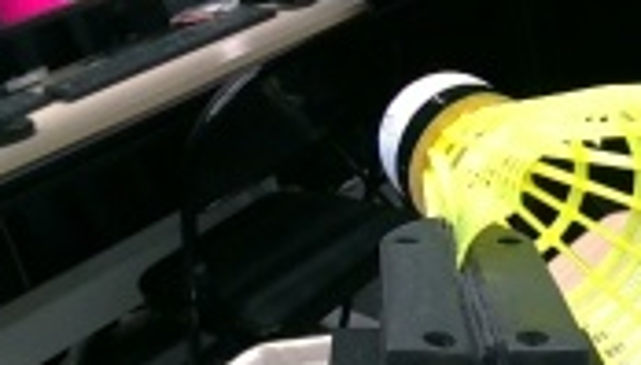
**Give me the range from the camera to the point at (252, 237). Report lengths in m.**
Roughly 1.41 metres.

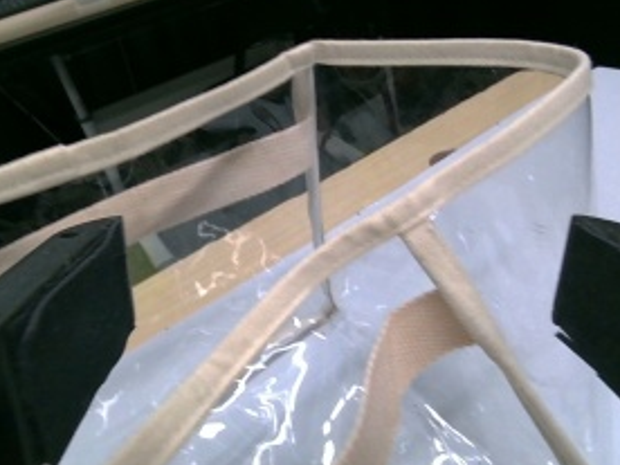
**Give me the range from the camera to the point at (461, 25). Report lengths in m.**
Roughly 1.39 metres.

